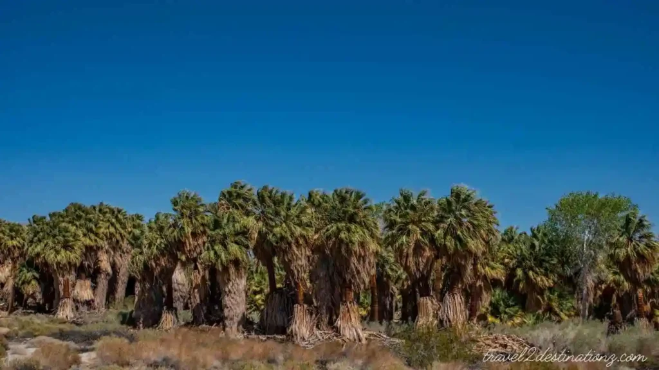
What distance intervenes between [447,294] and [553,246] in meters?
13.7

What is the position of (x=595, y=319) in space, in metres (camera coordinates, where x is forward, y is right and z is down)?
(41.19, 19.92, 10.09)

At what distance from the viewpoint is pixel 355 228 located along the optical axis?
3209 centimetres

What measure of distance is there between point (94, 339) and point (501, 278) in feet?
91.8

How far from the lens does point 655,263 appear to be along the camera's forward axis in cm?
3662

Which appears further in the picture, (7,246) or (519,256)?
(7,246)

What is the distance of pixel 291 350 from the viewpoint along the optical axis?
94.7ft

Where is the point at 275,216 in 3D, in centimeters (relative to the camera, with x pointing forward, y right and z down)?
(3522, -344, 200)

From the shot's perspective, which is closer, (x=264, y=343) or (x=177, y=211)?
(x=264, y=343)

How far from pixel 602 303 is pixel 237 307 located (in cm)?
3226

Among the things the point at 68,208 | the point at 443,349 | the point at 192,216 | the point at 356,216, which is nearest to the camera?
the point at 443,349

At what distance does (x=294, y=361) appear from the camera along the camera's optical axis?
2539 cm

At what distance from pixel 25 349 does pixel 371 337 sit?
18832mm

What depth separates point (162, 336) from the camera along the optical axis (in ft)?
108

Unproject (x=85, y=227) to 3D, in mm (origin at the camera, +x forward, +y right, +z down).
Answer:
(55375, -24584, 4308)

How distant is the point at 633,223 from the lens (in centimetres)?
3672

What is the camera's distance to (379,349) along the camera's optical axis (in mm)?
28812

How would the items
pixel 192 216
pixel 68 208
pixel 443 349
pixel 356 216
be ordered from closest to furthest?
pixel 443 349 < pixel 356 216 < pixel 192 216 < pixel 68 208

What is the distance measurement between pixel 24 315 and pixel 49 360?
113 feet

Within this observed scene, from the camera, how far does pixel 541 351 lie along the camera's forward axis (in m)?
28.5

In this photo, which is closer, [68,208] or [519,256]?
[519,256]

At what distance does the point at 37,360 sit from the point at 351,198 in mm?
18093

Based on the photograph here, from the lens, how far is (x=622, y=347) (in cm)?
2905
